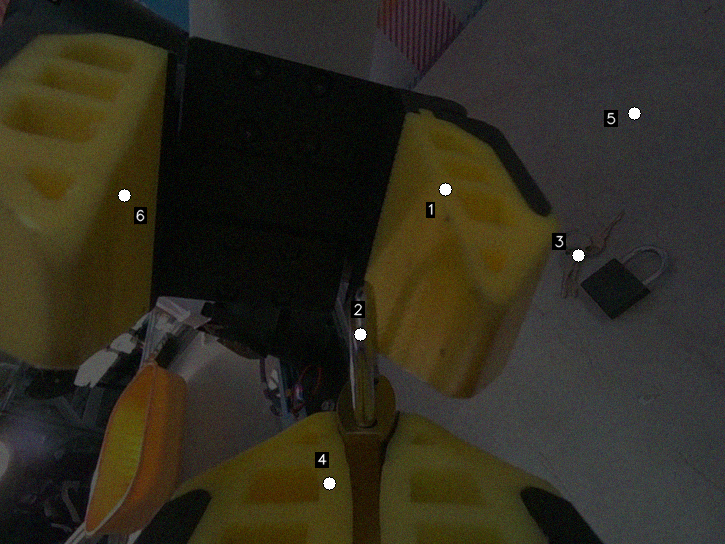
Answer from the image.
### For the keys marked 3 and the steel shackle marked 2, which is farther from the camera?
The keys

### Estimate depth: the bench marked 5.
34.2 cm

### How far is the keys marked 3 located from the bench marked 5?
12.6 cm

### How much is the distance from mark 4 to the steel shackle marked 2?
2.5 cm

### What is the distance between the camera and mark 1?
7.9 cm

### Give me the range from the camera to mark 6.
6.5 cm

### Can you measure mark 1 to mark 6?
5.2 cm

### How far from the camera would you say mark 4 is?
6.6 cm

